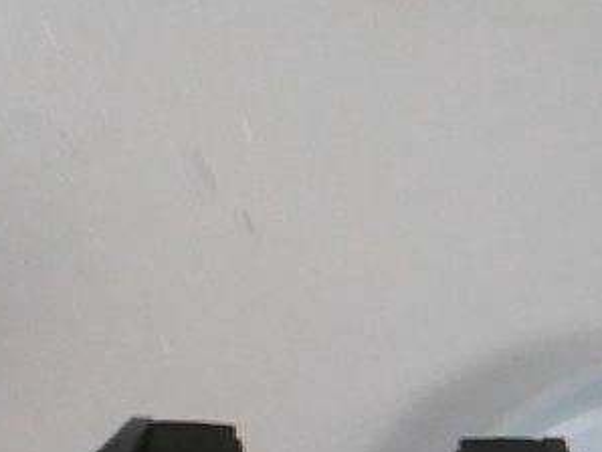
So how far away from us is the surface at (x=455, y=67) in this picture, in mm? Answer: 283
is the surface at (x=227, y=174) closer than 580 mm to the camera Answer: yes
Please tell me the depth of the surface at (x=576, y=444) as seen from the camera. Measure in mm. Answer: 279
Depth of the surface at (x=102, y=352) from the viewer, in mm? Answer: 266
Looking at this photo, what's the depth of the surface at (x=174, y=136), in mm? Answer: 272
